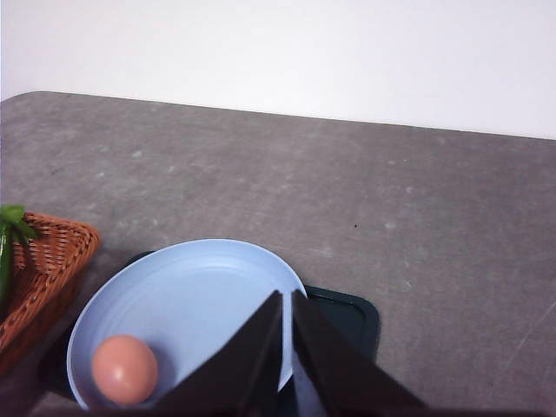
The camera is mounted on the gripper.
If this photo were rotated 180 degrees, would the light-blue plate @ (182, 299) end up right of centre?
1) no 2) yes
2) yes

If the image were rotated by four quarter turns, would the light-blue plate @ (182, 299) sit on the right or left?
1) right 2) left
2) left

